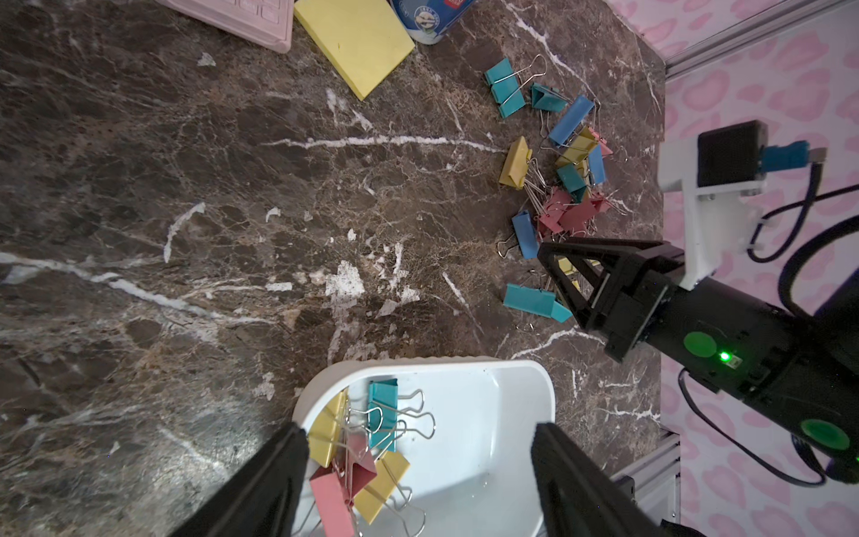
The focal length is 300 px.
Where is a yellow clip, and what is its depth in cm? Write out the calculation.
Location: (514, 170)
Endpoints: (510, 185), (525, 139)
Apparent span = √((525 - 510)² + (185 - 139)²) = 48 px
Physical span ≈ 5.6 cm
Distance from the camera = focal length · physical span / apparent span = 300 · 5.6 / 48 = 35.0 cm
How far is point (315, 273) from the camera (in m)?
0.24
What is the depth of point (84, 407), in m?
0.17
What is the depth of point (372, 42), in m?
0.26
